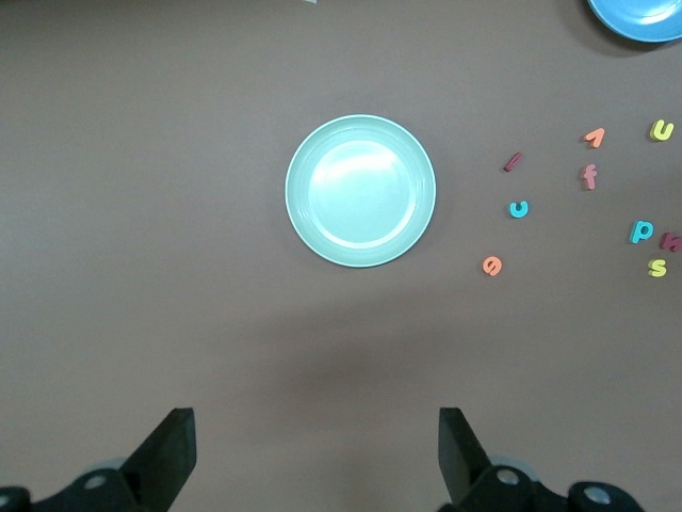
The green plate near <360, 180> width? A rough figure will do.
~196 mm
